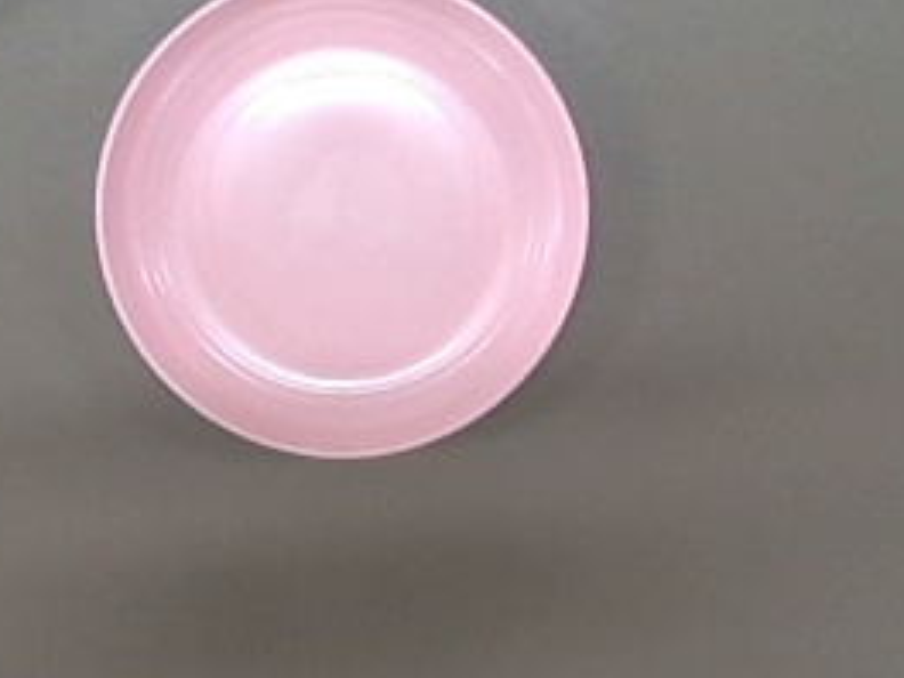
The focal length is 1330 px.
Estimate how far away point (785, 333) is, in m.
0.559
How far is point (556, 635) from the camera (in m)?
0.583
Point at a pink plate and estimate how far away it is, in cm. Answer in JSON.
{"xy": [344, 203], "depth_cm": 55.0}
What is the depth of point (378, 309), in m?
0.556
